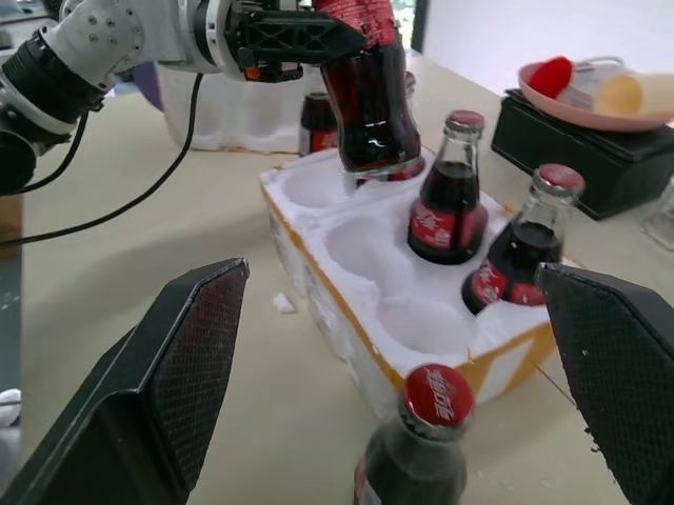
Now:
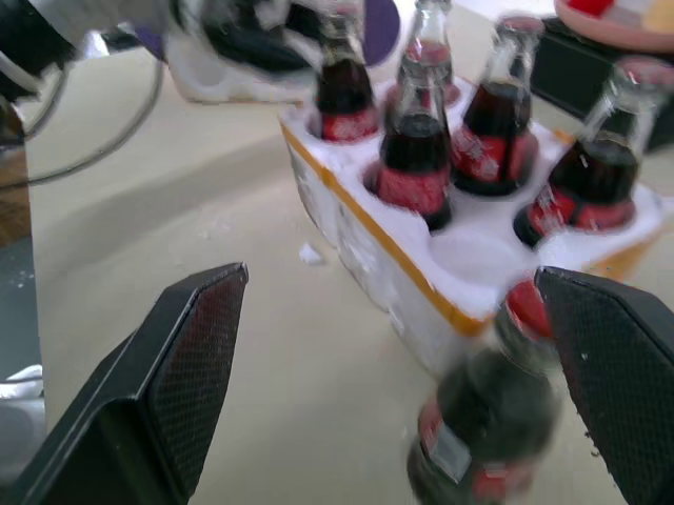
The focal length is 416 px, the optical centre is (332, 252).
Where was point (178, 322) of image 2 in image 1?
on the gripper
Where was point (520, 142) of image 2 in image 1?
[470, 215]
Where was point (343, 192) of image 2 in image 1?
[308, 254]
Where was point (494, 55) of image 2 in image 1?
[446, 140]
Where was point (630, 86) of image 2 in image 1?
[545, 186]
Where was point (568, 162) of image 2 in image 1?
[501, 242]
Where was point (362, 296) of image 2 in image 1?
[326, 346]
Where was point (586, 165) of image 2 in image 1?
[515, 247]
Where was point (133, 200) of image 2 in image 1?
[121, 242]
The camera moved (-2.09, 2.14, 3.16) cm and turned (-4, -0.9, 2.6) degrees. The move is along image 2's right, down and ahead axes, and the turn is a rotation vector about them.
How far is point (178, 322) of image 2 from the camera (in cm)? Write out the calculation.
Match in image 1: it moves with the camera, so can't triangulate
Depth by eye ≈ 6.7 cm
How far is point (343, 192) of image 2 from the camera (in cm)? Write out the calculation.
Match in image 1: (308, 254)
Lens distortion: small
Corrected for the turn = (308, 254) rotated by (4, 0.9, -2.6) degrees = (314, 226)
Disparity in y = 226 - 192 = 34 px
Pixels from centre = 226 - 252 = -26 px
Depth = (focal length · move down - pixels from centre · move ahead) / disparity = (416 · 2.14 - (-26) · 3.16) / 34 = (890.24 - (-82.16)) / 34 = 972.4 / 34 = 28.6 cm
